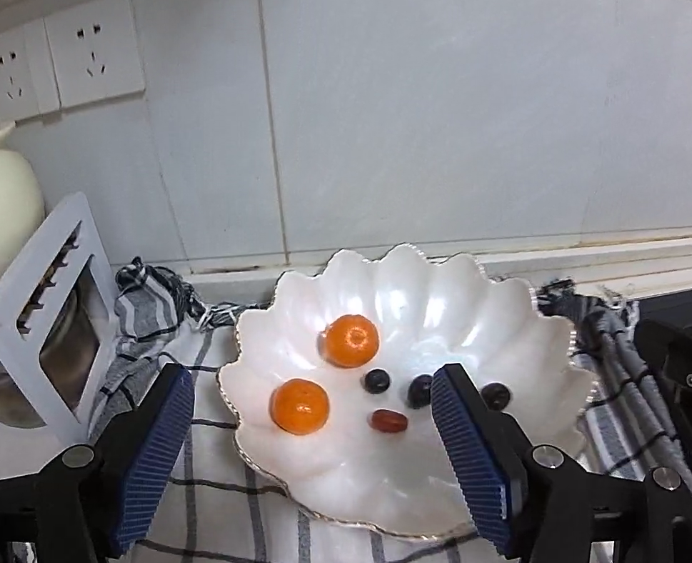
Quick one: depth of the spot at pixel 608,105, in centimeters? I'd estimate 36.4 cm.
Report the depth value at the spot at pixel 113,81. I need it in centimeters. I'd say 30.8 cm.
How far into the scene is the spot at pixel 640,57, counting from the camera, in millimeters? I'd say 331 mm.
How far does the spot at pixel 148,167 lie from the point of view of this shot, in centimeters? 36.7 cm from the camera.
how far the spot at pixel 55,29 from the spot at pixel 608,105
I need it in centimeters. My estimate is 53.0 cm.
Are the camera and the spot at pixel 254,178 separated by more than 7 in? Yes.
